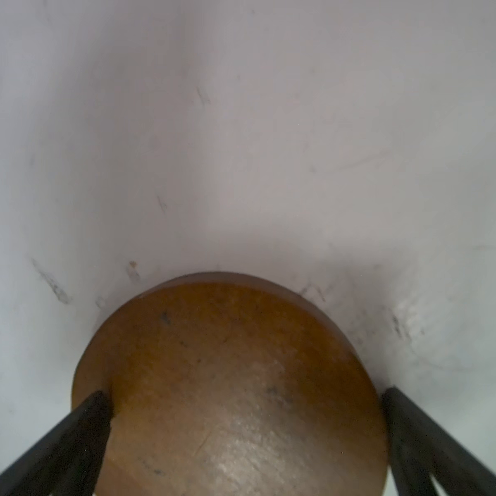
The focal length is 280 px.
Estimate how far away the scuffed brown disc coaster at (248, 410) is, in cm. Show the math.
Real span ≈ 9.9 cm
Opposite edges: (73, 384), (371, 384)
Span in the image = 371 − 73 = 298 px
Depth = focal length × real span ÷ span in the image = 280 × 9.9 ÷ 298 = 9.3 cm
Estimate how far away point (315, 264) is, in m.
0.090
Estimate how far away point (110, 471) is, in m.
0.097
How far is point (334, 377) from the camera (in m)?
0.085
